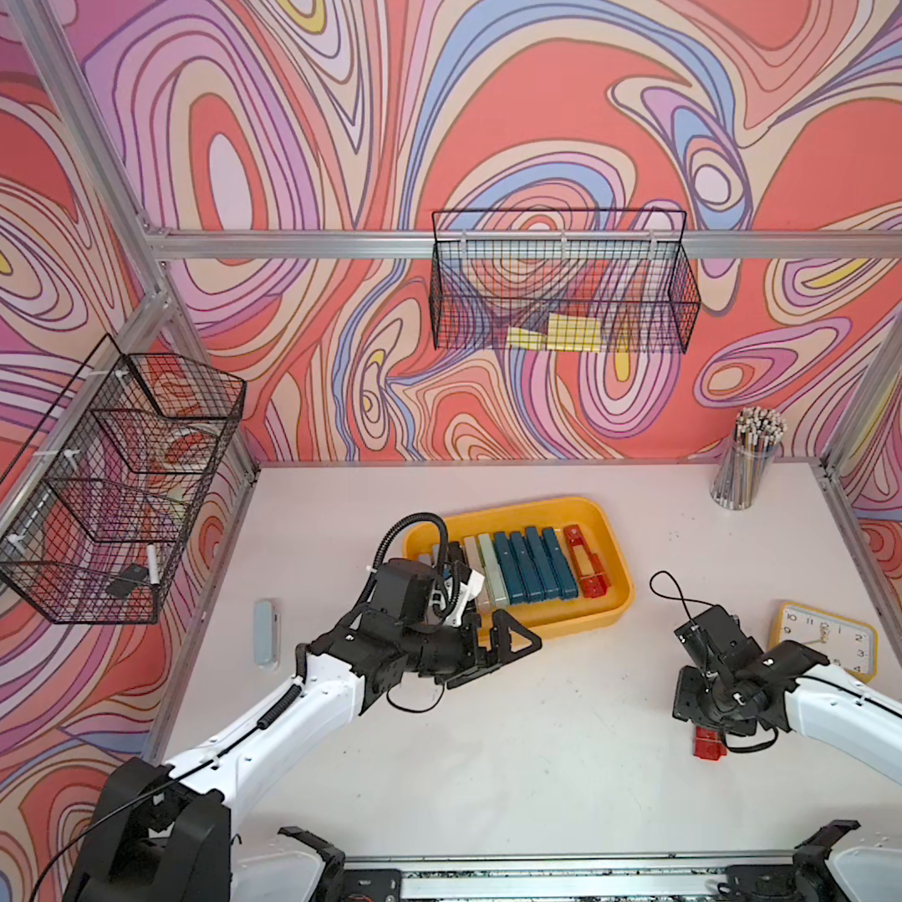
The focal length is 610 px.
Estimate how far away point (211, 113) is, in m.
0.80
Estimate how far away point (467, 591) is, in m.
0.78
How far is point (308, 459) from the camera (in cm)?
126.0
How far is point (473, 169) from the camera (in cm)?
86.1
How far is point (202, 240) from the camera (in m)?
0.92
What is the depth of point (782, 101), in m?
0.80
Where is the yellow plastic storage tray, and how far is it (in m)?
(603, 521), 1.055 m
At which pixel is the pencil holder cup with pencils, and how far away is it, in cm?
(758, 431), 102.6 cm
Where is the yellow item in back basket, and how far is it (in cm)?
(577, 333), 94.0 cm
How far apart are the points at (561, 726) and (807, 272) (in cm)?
80.6
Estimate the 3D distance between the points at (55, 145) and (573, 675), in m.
0.98
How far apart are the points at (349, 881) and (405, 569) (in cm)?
41.1
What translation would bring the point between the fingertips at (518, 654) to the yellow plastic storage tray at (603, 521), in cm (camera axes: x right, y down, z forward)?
14.7, -17.5, 25.5
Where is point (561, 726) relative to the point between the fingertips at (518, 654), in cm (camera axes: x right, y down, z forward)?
6.3, 12.4, 9.0
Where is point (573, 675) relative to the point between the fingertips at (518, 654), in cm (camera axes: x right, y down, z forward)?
8.4, 6.2, 13.9
